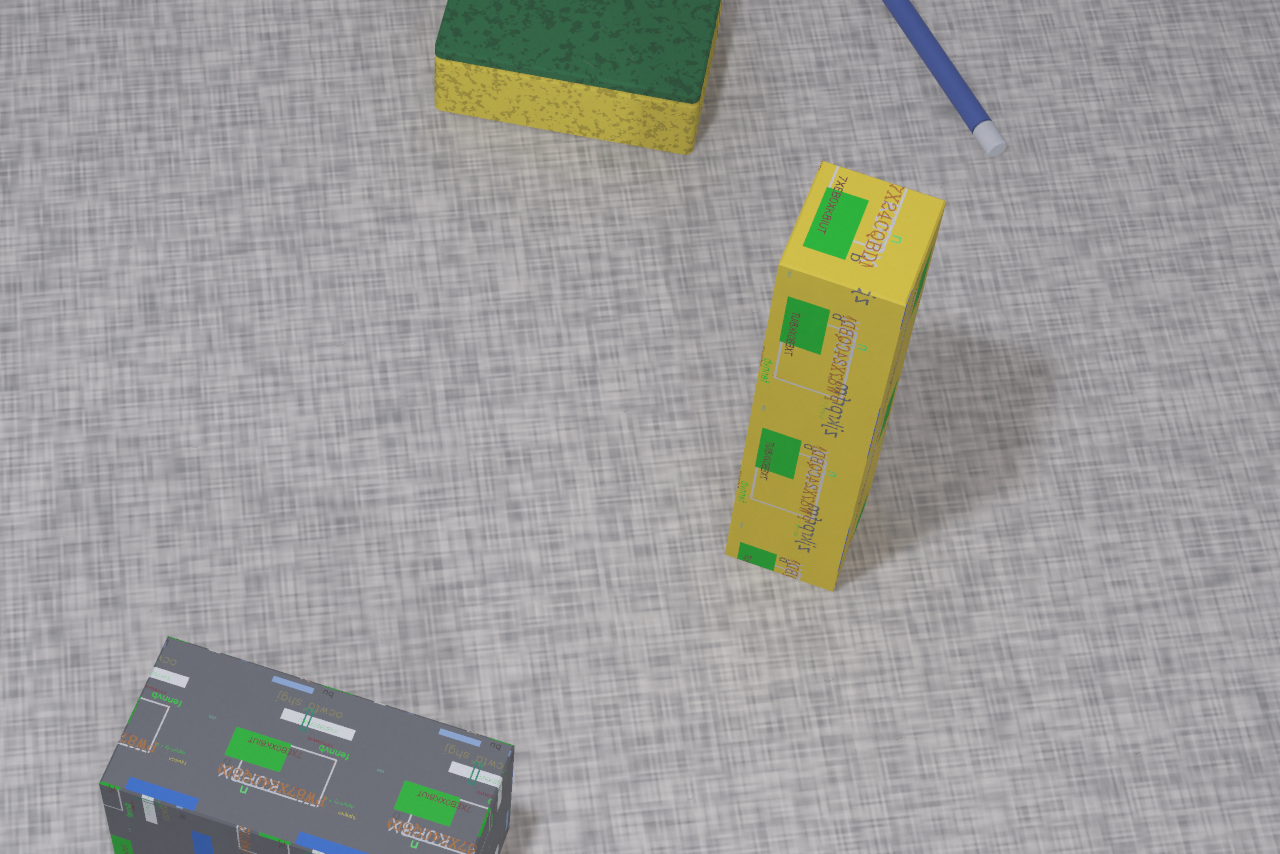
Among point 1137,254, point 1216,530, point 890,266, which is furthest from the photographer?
point 1137,254

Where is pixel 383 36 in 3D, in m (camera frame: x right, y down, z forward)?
(-0.111, -0.169, 1.197)

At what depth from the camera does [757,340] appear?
44.26 inches

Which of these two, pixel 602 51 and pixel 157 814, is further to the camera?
pixel 602 51

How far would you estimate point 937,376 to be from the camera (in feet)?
3.68

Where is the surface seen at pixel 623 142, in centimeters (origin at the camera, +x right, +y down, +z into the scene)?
(-0.7, -12.0, 117.1)

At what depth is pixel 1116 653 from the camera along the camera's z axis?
3.468 ft

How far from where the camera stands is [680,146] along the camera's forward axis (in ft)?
3.83

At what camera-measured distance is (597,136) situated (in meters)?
1.17

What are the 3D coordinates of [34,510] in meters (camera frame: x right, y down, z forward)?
(-0.231, 0.032, 1.059)

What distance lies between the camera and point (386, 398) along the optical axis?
1097mm

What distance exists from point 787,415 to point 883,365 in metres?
0.06

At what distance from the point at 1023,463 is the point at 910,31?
0.22 meters

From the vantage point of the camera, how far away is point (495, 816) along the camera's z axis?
3.115 feet

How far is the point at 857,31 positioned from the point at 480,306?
223mm

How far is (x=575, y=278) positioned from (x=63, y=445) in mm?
217

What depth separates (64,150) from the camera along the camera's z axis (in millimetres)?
1153

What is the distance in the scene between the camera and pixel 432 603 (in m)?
1.05

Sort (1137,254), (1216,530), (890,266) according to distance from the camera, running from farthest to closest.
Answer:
(1137,254) → (1216,530) → (890,266)

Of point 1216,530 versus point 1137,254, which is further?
point 1137,254

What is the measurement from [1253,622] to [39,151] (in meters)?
0.53

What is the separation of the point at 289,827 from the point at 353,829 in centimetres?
2.1
